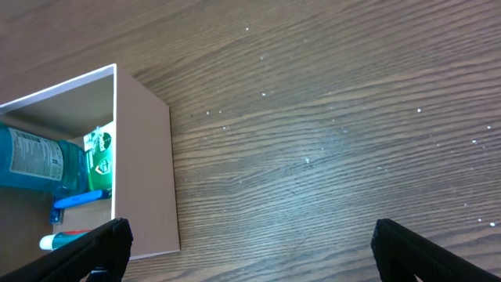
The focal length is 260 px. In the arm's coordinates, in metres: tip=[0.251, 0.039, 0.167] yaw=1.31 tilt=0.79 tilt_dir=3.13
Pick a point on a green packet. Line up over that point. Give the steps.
Green packet: at (98, 140)
Going straight down, the gripper lands at: (291, 230)
Offset right in the picture ≈ -0.237 m
Offset up in the picture ≈ 0.106 m
Picture right, in the arm's axes = (cos(yaw), sin(yaw)) = (cos(1.31), sin(1.31)) = (0.258, 0.966)
Picture up, in the arm's axes = (-sin(yaw), cos(yaw)) = (-0.966, 0.258)
Move = offset right · picture right + offset up · picture up = -0.237 · (0.258, 0.966) + 0.106 · (-0.966, 0.258) = (-0.164, -0.202) m
New position = tip + move = (0.251, 0.039) + (-0.164, -0.202) = (0.087, -0.163) m
Length of the move = √((-0.164)² + (-0.202)²) = 0.260 m
Lined up before moving (within 0.02 m)? 0.260 ≥ 0.02, so no
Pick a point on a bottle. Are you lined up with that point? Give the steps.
Bottle: at (42, 163)
Going straight down, the gripper lands at: (291, 230)
Offset right in the picture ≈ -0.272 m
Offset up in the picture ≈ 0.070 m
Picture right, in the arm's axes = (cos(yaw), sin(yaw)) = (cos(1.31), sin(1.31)) = (0.258, 0.966)
Picture up, in the arm's axes = (-sin(yaw), cos(yaw)) = (-0.966, 0.258)
Move = offset right · picture right + offset up · picture up = -0.272 · (0.258, 0.966) + 0.070 · (-0.966, 0.258) = (-0.138, -0.245) m
New position = tip + move = (0.251, 0.039) + (-0.138, -0.245) = (0.113, -0.206) m
Length of the move = √((-0.138)² + (-0.245)²) = 0.281 m
Lined up (within 0.02 m)? 0.281 ≥ 0.02, so no
